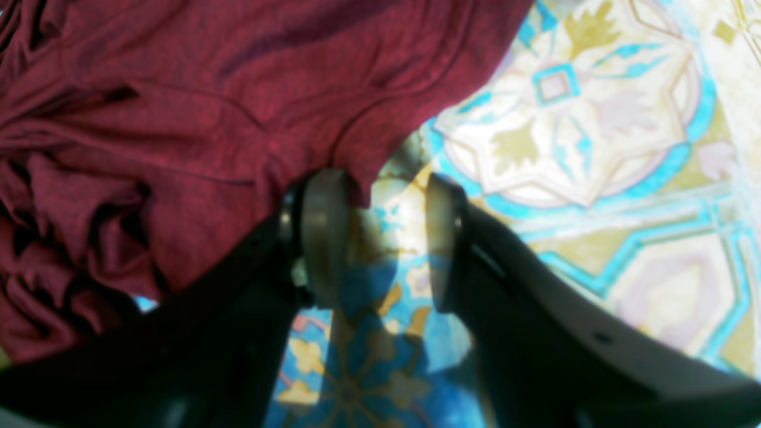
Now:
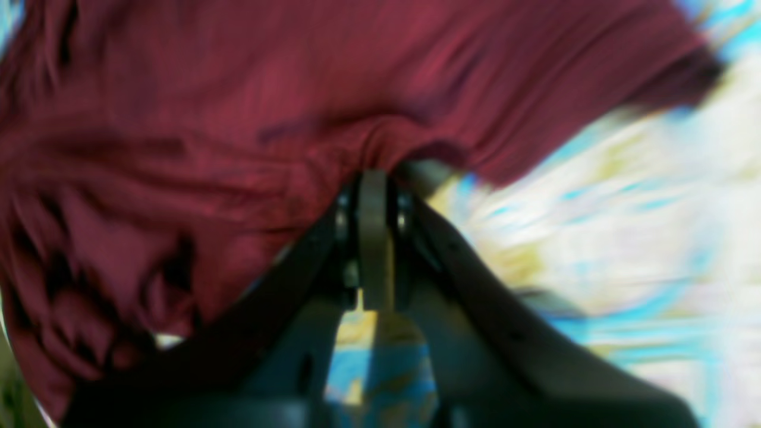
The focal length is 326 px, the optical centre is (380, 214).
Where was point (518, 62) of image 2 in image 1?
out of view
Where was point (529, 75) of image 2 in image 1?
out of view
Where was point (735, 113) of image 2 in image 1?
out of view
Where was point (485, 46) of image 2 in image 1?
out of view
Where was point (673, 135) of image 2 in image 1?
out of view
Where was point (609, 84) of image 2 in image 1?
out of view
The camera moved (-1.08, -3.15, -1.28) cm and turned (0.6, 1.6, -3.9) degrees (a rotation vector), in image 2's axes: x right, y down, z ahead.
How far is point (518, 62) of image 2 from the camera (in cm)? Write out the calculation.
Match in image 1: out of view, so can't triangulate
Estimated depth ≈ 10.8 cm
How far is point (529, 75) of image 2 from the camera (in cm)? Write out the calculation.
Match in image 1: out of view, so can't triangulate
Estimated depth ≈ 10.8 cm
